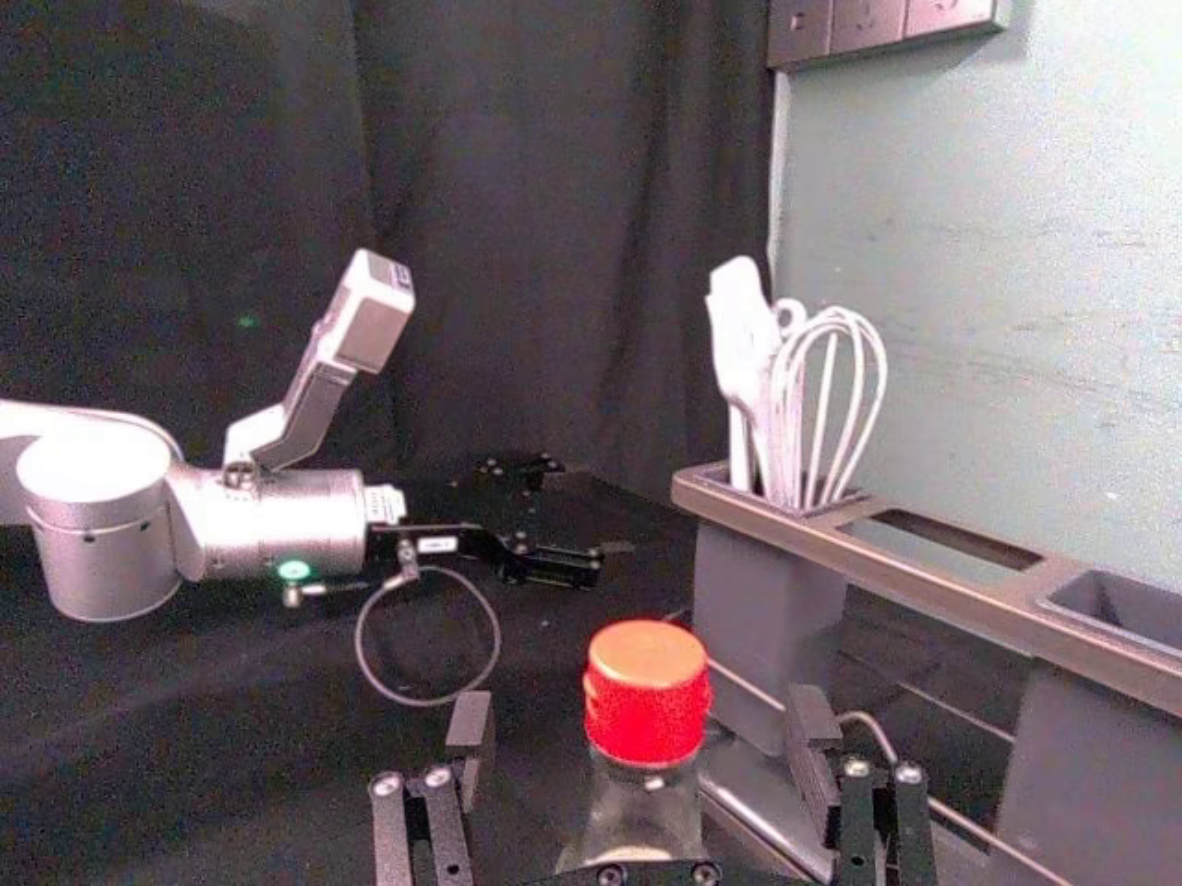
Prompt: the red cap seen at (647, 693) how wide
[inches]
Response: Something like 1.2 in.

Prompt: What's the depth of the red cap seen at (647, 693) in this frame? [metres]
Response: The depth is 0.165 m.

